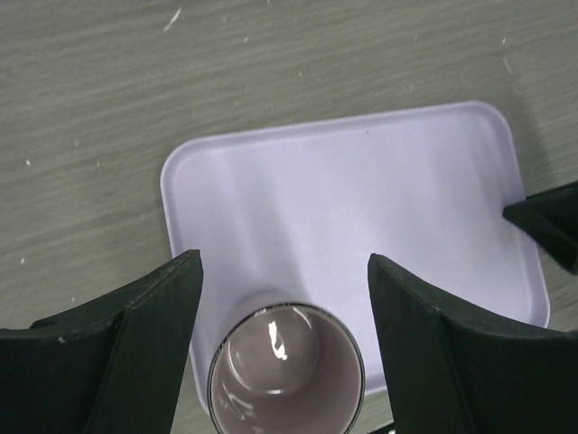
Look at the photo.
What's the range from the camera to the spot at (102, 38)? 27.9 centimetres
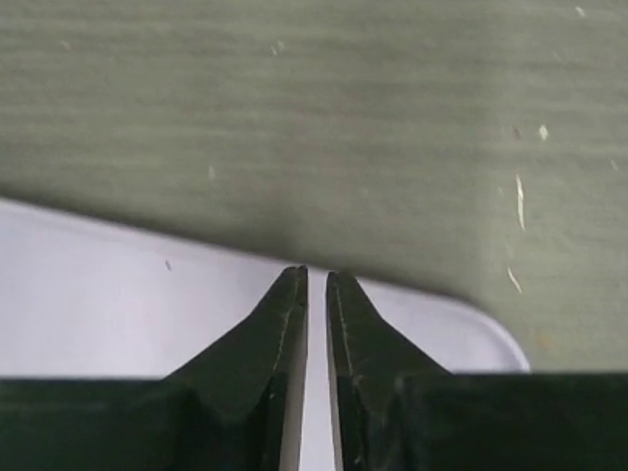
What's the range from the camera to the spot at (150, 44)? 20.4 centimetres
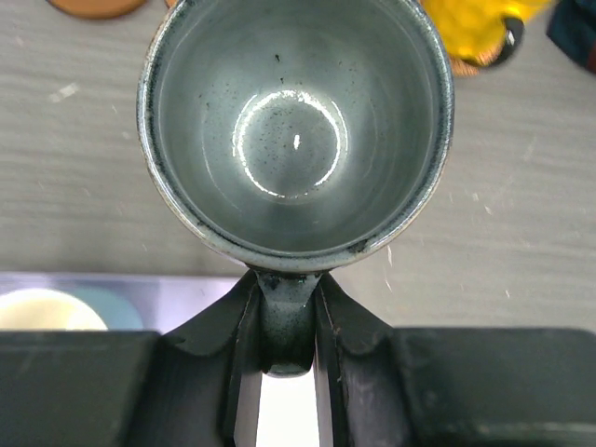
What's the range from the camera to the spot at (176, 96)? 10.1 centimetres
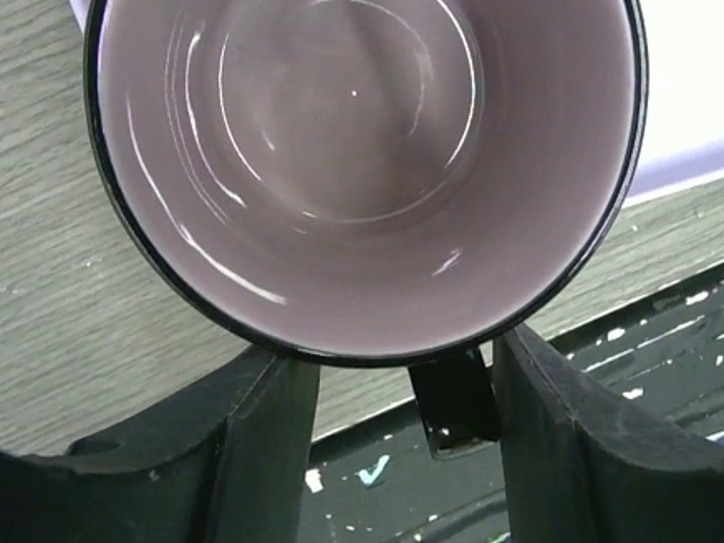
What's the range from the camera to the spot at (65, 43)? 17.6 centimetres
